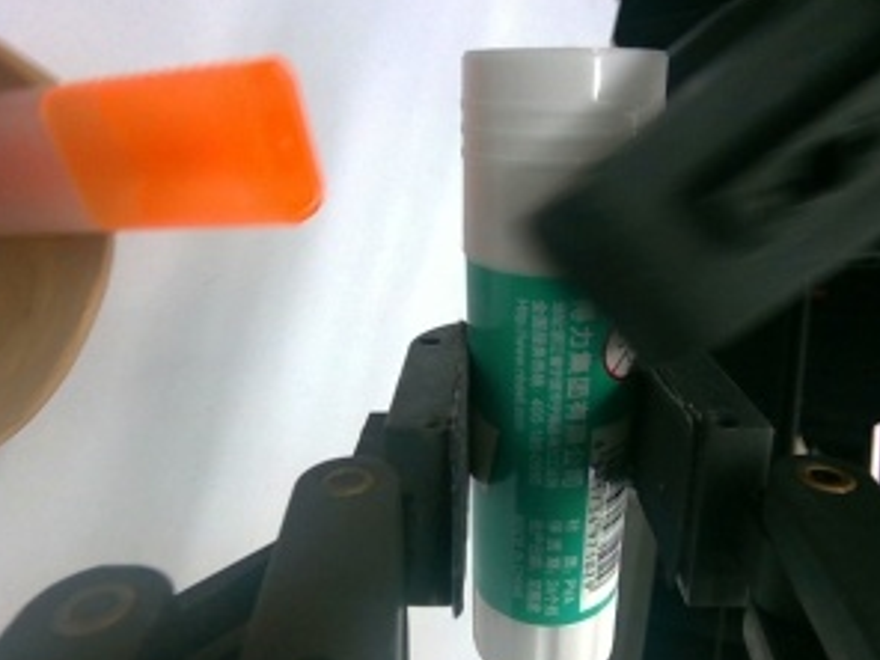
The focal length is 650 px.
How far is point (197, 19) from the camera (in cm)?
22.1
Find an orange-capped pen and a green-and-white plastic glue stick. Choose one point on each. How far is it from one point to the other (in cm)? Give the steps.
Orange-capped pen: at (170, 144), depth ≈ 9.3 cm
Green-and-white plastic glue stick: at (548, 417), depth ≈ 8.6 cm
Offset across the image ≈ 6.7 cm
Depth offset = 9.3 − 8.6 = 0.7 cm
Straight-line distance = √(offset across the image² + depth offset²) = √(6.7² + 0.7²) = 6.7 cm
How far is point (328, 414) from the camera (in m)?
0.282
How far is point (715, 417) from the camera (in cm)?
7.4
